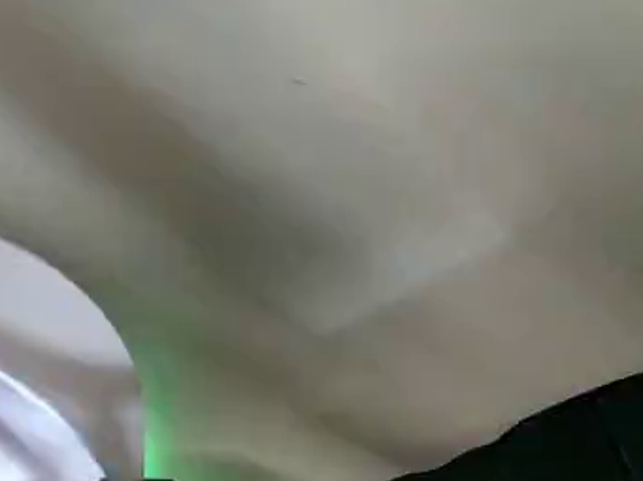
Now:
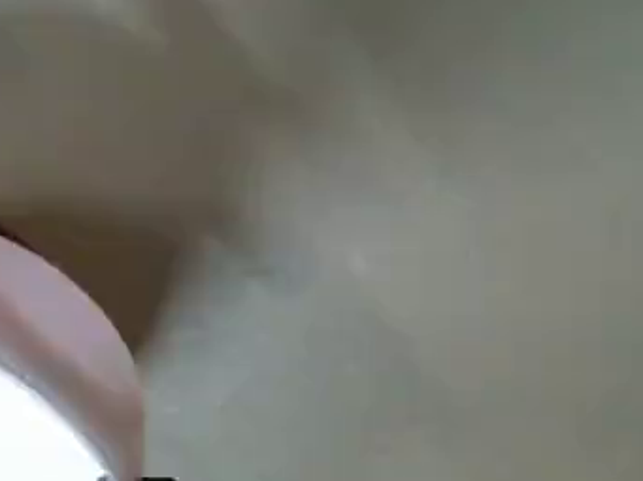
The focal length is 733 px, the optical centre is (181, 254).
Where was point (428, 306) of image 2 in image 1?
out of view
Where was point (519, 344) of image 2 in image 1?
out of view
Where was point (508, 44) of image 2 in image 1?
out of view
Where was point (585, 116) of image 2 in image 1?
out of view
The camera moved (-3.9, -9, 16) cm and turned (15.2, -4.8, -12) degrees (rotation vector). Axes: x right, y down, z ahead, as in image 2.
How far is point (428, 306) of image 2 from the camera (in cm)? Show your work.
Match in image 1: out of view, so can't triangulate
Estimated depth ≈ 18.6 cm
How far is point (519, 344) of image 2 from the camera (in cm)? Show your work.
Match in image 1: out of view, so can't triangulate
Estimated depth ≈ 18.9 cm
